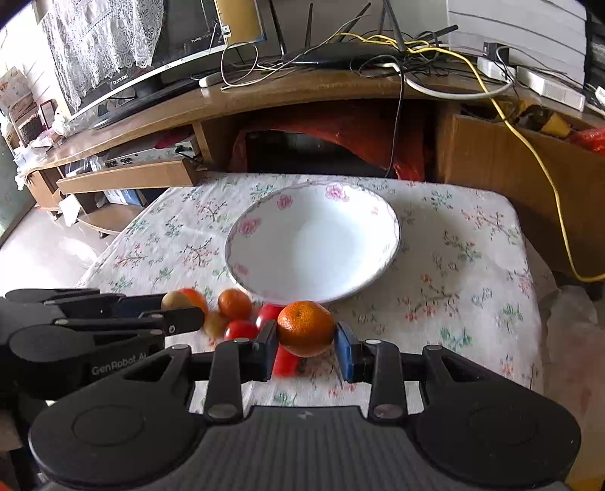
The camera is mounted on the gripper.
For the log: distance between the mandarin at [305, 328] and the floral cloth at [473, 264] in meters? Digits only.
0.217

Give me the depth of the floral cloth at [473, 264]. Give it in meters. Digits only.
0.257

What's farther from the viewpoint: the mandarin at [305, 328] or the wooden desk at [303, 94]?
wooden desk

